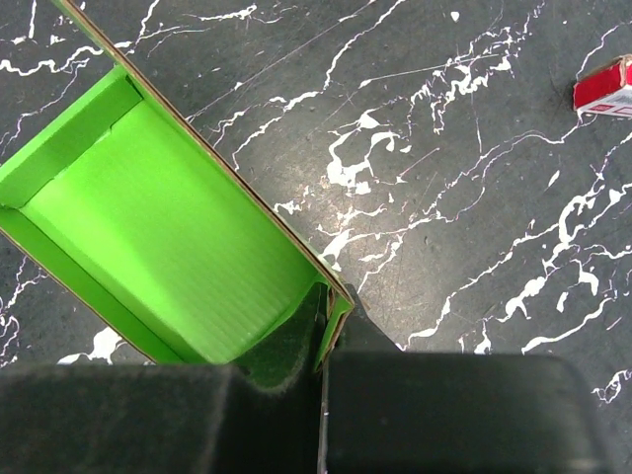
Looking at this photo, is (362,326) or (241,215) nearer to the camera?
(362,326)

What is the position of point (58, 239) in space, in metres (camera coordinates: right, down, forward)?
(-0.114, 0.001, 0.201)

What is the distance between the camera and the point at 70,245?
201 mm

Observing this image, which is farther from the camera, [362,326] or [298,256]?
[298,256]

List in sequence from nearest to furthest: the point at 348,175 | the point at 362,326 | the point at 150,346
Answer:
the point at 362,326 → the point at 150,346 → the point at 348,175

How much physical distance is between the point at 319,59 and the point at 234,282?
0.118 metres

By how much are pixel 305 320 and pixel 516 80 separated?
194mm

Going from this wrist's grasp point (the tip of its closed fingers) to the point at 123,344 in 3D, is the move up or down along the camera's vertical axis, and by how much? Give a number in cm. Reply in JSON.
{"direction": "down", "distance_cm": 3.3}

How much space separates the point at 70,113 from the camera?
0.182 m

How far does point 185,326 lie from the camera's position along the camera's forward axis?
0.671 ft

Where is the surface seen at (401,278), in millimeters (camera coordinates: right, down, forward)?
(45, 22, 222)

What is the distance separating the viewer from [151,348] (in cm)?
19.4

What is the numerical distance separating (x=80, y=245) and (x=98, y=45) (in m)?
0.094

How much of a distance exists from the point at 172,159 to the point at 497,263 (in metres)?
0.173

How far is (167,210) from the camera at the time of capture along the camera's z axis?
20.5 cm

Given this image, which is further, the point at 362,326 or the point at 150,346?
the point at 150,346

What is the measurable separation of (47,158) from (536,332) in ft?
0.830

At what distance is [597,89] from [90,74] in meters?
0.248

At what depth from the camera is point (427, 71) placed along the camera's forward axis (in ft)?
0.720

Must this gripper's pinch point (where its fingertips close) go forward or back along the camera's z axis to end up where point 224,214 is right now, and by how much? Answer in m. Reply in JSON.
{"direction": "forward", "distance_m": 0.057}

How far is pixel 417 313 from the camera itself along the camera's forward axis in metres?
0.223

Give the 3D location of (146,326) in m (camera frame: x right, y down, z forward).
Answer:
(-0.078, 0.041, 0.204)

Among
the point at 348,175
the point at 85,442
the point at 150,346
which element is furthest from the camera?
the point at 348,175

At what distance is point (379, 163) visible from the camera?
0.719 ft

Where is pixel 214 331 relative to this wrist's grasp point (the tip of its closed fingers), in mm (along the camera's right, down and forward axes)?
(-53, 25, 57)

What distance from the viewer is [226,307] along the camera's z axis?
0.206m

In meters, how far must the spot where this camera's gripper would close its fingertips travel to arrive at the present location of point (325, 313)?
0.039
